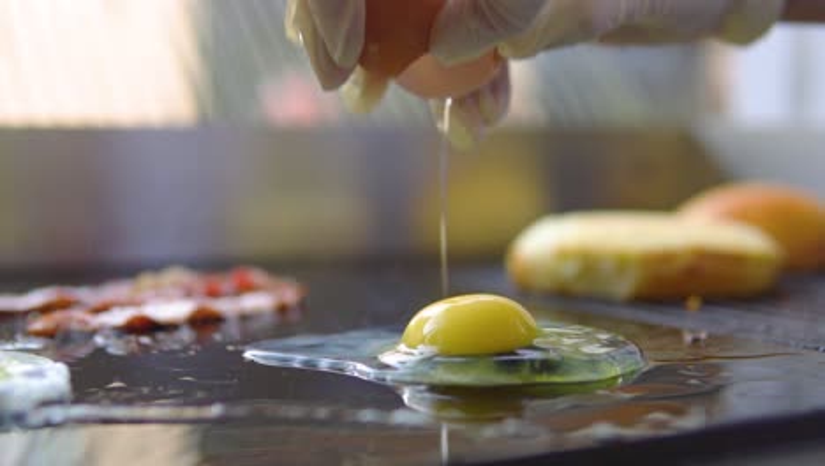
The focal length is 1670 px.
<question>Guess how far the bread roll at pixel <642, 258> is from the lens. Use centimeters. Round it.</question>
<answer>It's about 67 cm away.</answer>
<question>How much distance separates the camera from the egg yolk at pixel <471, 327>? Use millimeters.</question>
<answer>The camera is 485 mm from the egg yolk at pixel <471, 327>.</answer>
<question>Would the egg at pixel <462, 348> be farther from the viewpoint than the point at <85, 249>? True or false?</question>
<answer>False.</answer>
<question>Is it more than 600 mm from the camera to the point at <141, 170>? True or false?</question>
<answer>True.</answer>
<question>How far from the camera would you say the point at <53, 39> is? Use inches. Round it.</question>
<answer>Roughly 32 in from the viewpoint.</answer>
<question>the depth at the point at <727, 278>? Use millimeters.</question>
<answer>The camera is 684 mm from the point at <727, 278>.</answer>
